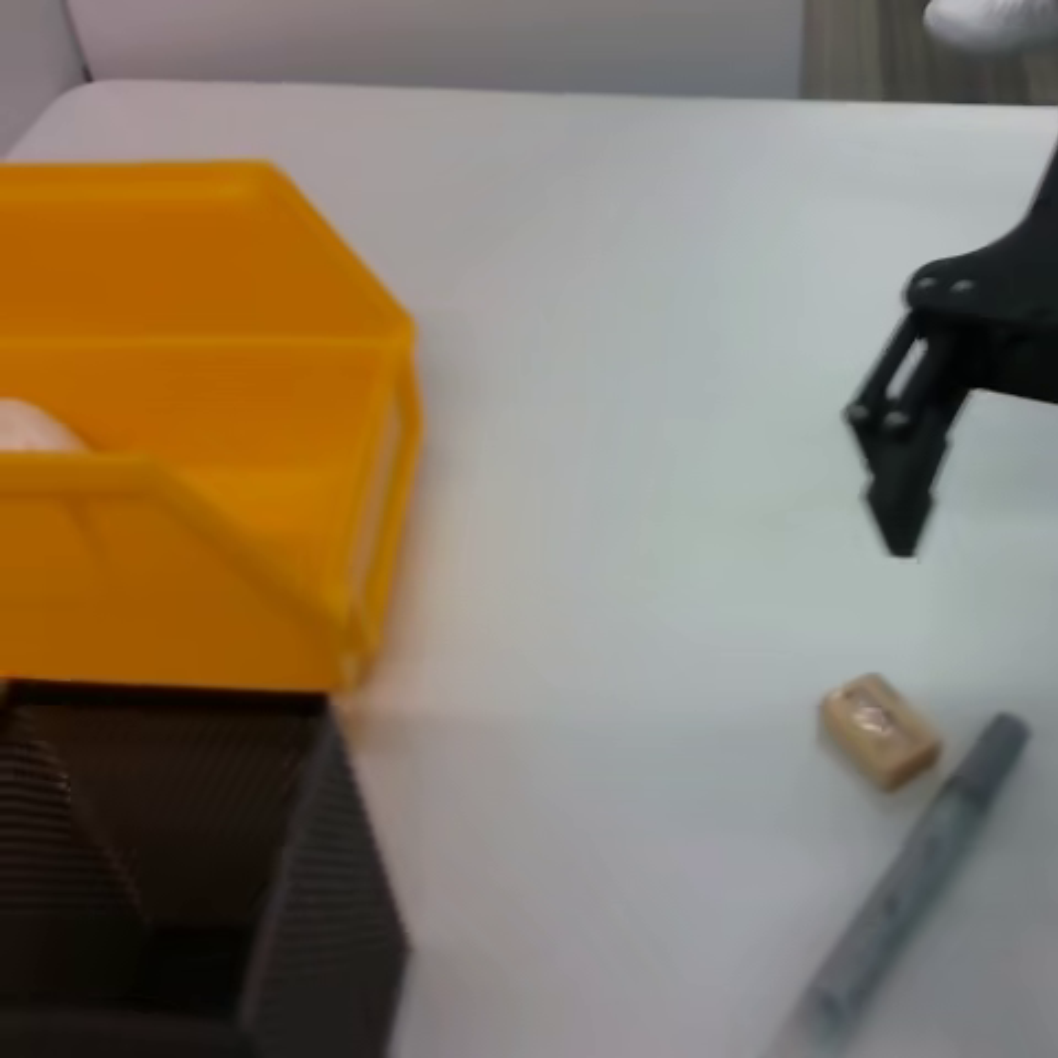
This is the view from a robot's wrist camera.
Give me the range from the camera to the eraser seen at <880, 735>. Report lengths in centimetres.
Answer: It's roughly 40.1 centimetres from the lens.
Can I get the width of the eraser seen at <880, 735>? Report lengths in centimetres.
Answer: The eraser seen at <880, 735>: about 2.5 centimetres.
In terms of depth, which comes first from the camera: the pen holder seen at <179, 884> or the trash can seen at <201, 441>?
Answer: The pen holder, it seems.
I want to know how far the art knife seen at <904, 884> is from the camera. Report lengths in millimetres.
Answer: About 365 millimetres.
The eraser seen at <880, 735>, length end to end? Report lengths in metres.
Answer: Maybe 0.036 metres.
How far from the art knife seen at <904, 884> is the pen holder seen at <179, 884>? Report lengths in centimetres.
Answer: Around 19.0 centimetres.
